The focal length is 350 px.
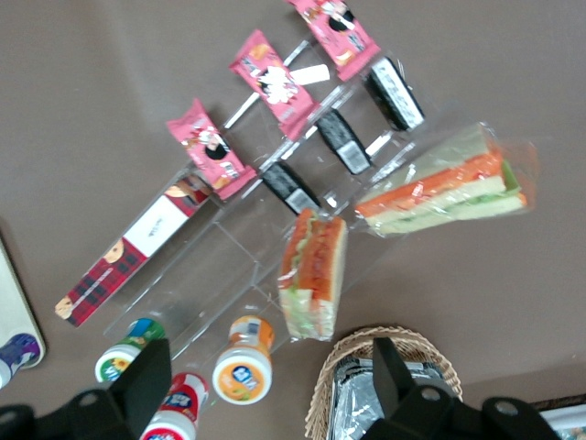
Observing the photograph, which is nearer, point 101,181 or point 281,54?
point 281,54

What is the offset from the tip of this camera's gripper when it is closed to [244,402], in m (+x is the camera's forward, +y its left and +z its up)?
(0.181, 0.041, -0.121)

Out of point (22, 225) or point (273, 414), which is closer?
point (22, 225)

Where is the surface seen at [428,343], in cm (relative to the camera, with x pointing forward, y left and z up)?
(53.9, -20.2, -18.8)

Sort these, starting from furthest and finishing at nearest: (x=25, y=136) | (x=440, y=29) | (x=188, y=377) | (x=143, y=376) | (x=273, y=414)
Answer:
(x=273, y=414)
(x=25, y=136)
(x=440, y=29)
(x=188, y=377)
(x=143, y=376)

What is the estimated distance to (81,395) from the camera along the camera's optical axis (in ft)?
0.313

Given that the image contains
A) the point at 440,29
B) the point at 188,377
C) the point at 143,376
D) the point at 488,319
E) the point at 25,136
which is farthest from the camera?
the point at 488,319

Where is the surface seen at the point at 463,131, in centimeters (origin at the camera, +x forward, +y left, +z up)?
(34.1, -16.2, 8.6)

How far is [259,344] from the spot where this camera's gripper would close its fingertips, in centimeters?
21.5

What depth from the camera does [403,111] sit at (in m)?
0.357

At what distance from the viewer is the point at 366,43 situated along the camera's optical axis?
16.36 inches

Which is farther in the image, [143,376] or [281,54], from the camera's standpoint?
[281,54]

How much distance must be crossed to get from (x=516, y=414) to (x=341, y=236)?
25.9cm

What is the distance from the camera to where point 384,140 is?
1.644 ft

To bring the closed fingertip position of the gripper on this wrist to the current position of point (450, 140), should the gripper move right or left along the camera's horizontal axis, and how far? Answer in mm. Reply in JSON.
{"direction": "right", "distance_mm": 156}

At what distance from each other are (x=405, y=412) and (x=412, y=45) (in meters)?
0.498

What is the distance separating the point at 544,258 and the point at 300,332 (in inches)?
16.72

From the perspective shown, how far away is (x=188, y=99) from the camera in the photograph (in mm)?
495

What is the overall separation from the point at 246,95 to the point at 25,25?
1.022 feet

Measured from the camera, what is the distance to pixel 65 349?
589mm

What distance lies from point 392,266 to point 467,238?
0.397 ft

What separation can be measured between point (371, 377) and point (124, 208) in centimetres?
43.7

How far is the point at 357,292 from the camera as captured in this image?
0.560 metres

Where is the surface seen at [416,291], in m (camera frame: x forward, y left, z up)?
(0.558, -0.189, -0.112)

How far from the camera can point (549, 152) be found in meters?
0.506

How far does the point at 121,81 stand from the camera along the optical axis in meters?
0.490

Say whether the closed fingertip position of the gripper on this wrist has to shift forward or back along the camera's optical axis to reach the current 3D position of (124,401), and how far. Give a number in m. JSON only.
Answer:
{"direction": "back", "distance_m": 0.051}
